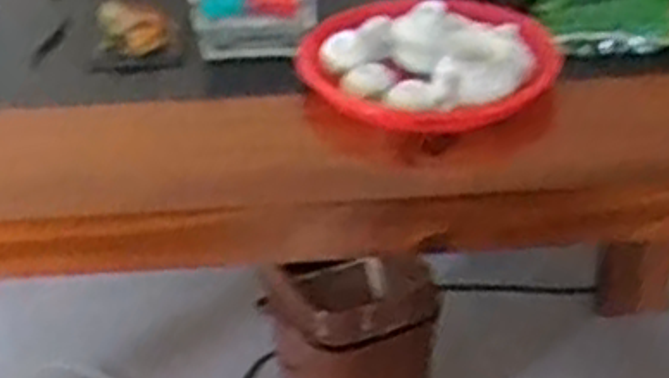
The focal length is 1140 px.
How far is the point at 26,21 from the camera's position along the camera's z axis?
127.6 cm

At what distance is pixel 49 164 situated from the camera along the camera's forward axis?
1.161 m

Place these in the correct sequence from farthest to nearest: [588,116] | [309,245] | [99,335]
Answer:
[99,335] > [588,116] > [309,245]

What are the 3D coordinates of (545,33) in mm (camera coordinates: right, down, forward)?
(211, -155, 1142)

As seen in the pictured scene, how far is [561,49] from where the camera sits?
1155 millimetres

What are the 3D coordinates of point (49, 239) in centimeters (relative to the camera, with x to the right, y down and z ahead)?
(-24.2, 4.3, 97.7)

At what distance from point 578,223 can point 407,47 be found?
0.802 feet

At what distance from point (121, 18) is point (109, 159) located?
0.486ft

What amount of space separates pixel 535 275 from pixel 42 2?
3.147 feet

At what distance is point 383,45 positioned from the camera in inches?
44.65

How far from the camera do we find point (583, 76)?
110.9 centimetres

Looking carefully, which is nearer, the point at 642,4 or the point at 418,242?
the point at 418,242

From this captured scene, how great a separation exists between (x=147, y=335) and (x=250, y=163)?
2.195 ft

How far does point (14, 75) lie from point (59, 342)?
60.1 centimetres

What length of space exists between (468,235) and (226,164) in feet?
0.923

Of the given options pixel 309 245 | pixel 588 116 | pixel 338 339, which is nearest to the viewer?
pixel 309 245

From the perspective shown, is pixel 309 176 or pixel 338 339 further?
pixel 338 339

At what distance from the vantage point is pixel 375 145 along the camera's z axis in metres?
1.092

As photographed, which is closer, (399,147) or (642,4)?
(399,147)

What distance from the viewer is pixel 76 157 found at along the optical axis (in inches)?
45.33

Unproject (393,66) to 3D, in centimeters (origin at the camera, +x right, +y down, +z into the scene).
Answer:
(5.8, -11.9, 111.6)

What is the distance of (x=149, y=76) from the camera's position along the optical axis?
4.021 feet

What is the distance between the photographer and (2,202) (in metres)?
1.185
